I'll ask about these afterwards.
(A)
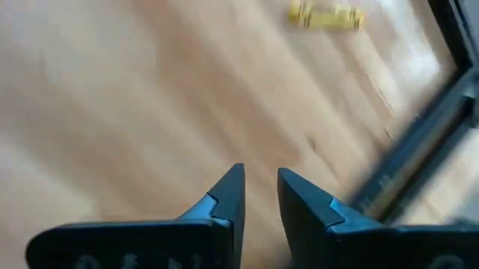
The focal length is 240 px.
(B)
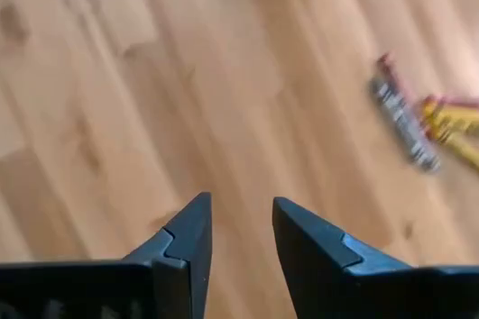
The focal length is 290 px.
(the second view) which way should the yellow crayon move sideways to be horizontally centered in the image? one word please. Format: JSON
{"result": "left"}

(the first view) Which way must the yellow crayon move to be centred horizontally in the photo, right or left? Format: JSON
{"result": "left"}

